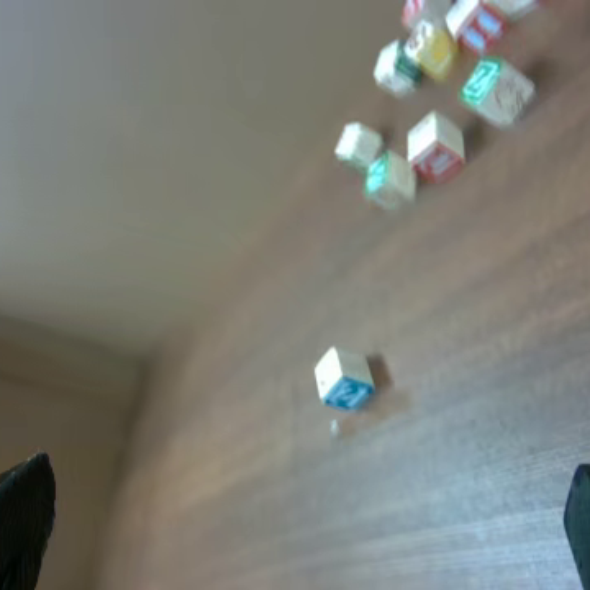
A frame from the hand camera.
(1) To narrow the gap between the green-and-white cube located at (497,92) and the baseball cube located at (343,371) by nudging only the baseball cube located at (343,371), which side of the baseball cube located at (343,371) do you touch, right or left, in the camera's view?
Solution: Left.
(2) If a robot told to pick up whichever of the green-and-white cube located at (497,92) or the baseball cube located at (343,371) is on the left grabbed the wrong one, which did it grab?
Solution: The green-and-white cube.
